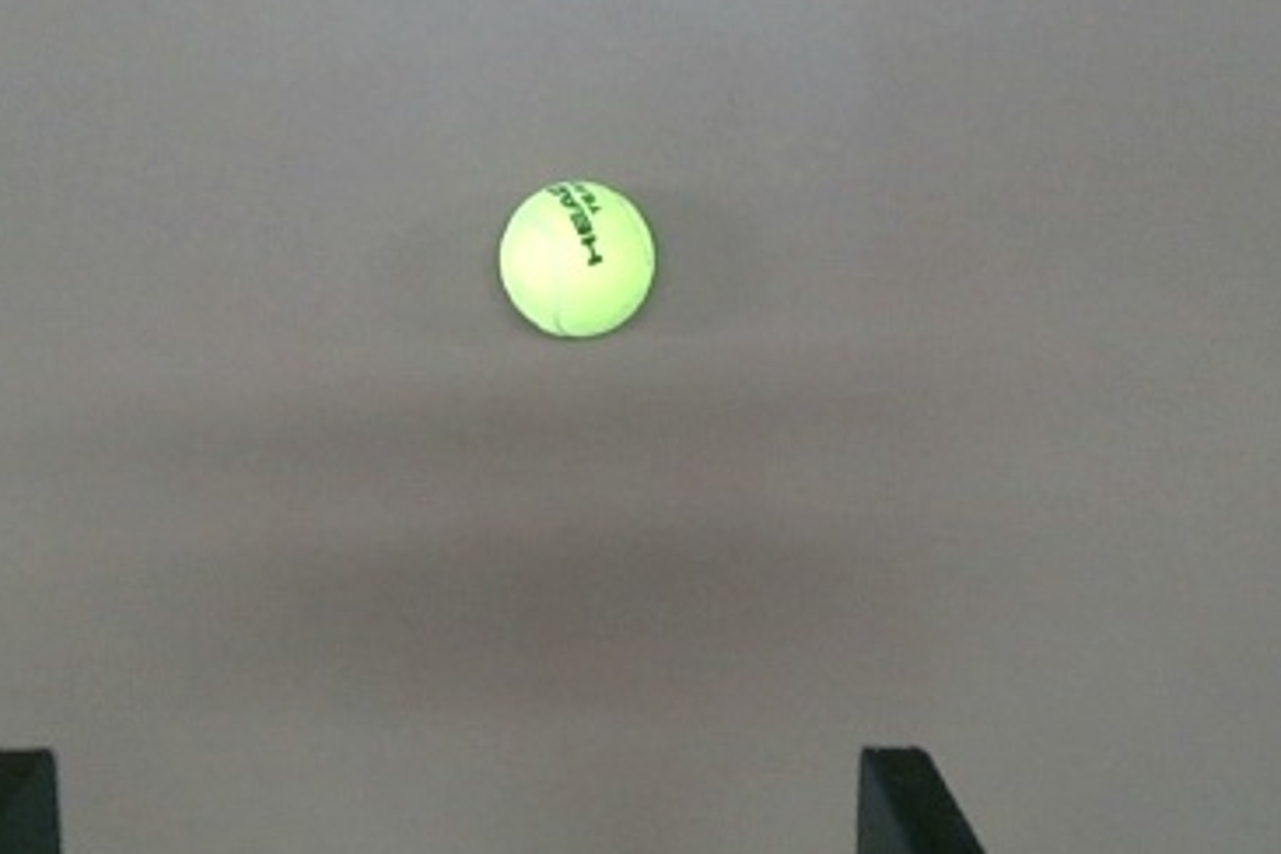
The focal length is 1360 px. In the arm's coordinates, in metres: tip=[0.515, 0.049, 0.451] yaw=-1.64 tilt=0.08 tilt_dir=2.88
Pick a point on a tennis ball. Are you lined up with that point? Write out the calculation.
Tennis ball: at (575, 246)
Where the gripper would land: (541, 250)
Gap right in the picture: about 0.014 m
Gap up in the picture: about 0.002 m
Picture right, in the arm's axes = (cos(yaw), sin(yaw)) = (cos(-1.64), sin(-1.64)) = (-0.069, -0.998)
Picture up, in the arm's axes = (-sin(yaw), cos(yaw)) = (0.998, -0.069)
Move = gap right * picture right + gap up * picture up = 0.014 * (-0.069, -0.998) + 0.002 * (0.998, -0.069) = (0.001, -0.014) m
Target = tip + move = (0.515, 0.049) + (0.001, -0.014) = (0.516, 0.035) m
Length of the move = sqrt(0.001^2 + (-0.014)^2) = 0.014 m
Lined up (within 0.02 m)? 0.014 < 0.02, so yes
